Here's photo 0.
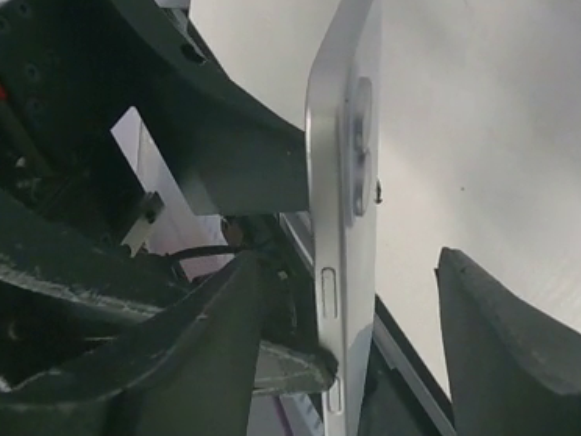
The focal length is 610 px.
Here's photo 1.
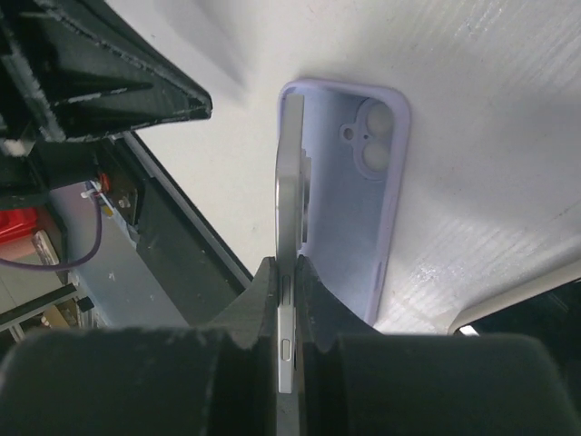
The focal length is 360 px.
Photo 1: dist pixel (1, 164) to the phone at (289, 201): 0.342 meters
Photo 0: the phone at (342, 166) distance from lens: 0.125 meters
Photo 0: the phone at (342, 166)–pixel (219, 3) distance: 0.379 meters
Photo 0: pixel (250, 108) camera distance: 0.206 meters
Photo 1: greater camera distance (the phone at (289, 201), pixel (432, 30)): pixel (432, 30)
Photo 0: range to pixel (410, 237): 0.324 meters
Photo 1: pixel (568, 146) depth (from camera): 0.127 meters
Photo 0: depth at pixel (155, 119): 0.217 meters
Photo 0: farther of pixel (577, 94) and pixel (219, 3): pixel (219, 3)
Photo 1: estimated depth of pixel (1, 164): 0.324 meters
